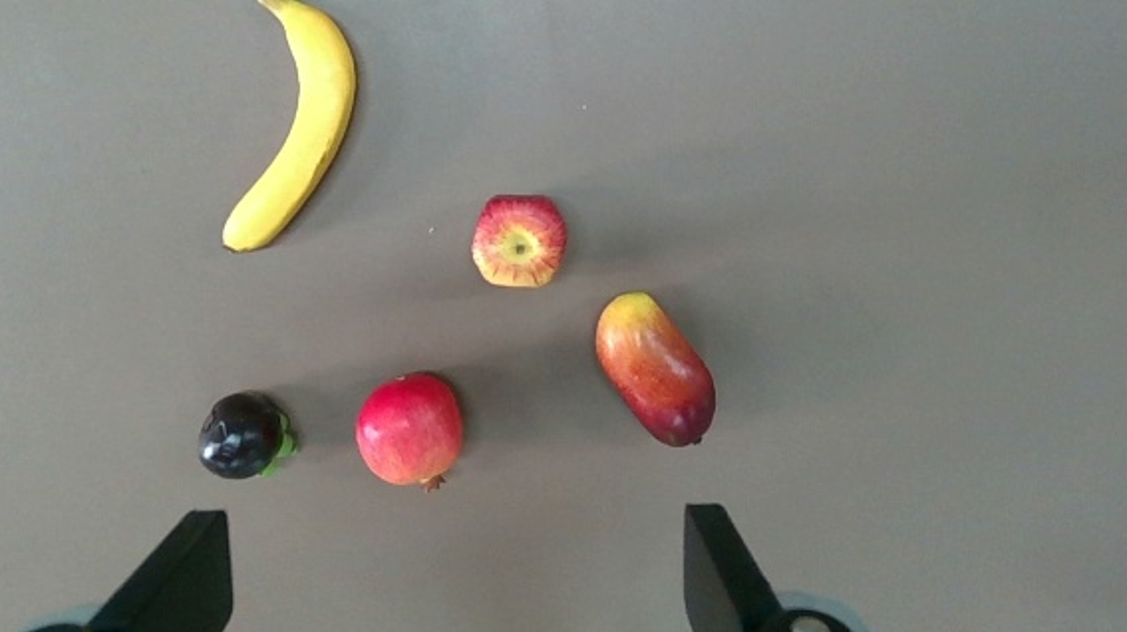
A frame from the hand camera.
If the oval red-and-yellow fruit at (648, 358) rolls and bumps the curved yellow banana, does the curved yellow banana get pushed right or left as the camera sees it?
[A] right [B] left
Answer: [B]
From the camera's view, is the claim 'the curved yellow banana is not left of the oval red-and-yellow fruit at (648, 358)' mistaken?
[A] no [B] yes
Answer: [B]
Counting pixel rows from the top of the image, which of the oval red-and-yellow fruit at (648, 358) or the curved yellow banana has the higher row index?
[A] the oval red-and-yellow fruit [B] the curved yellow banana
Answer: [A]
